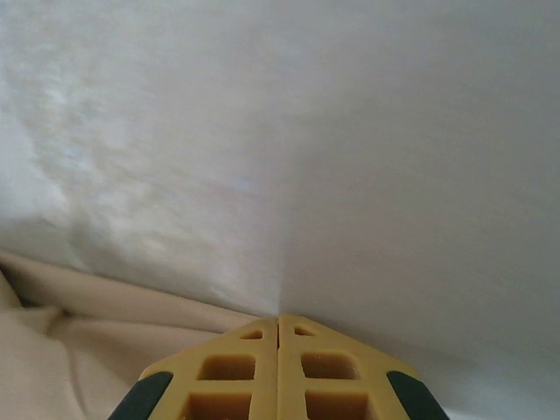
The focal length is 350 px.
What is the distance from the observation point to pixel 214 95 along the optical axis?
3.20 inches

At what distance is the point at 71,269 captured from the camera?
0.146 m

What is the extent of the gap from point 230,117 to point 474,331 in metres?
0.070

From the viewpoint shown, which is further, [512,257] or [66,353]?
[66,353]

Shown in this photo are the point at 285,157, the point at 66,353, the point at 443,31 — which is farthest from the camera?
the point at 66,353

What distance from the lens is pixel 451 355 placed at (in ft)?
0.240

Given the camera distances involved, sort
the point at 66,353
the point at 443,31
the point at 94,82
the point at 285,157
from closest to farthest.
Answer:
the point at 443,31 < the point at 285,157 < the point at 94,82 < the point at 66,353

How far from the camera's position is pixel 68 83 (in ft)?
0.347

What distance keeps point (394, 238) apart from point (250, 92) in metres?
0.044

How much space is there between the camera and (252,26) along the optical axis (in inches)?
2.81

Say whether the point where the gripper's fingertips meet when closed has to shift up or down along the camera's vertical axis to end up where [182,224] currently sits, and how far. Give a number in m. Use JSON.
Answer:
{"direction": "up", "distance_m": 0.029}

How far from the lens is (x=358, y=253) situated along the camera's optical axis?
76mm

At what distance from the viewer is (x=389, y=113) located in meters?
0.064

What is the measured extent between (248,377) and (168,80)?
0.239ft

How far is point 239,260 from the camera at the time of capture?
3.73 inches

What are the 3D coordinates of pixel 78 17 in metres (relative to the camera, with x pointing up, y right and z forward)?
(0.053, -0.055, 0.095)

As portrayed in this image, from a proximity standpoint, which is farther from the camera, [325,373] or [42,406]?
[42,406]

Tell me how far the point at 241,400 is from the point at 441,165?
0.180ft

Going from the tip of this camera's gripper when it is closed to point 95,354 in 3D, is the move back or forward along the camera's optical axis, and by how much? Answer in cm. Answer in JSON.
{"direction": "forward", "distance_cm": 3.4}

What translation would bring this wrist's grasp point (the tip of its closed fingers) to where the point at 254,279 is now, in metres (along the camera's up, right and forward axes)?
(0.014, -0.007, 0.000)

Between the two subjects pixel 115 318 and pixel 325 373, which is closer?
pixel 325 373

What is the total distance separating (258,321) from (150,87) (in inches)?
2.64

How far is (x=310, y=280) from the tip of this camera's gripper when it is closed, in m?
0.020

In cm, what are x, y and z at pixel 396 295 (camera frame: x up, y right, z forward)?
(-1.9, 2.6, 7.5)

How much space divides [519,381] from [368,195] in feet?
0.156

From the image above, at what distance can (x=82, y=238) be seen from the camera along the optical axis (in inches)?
5.17

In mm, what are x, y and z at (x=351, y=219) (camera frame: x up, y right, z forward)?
(-2, 16, 75)
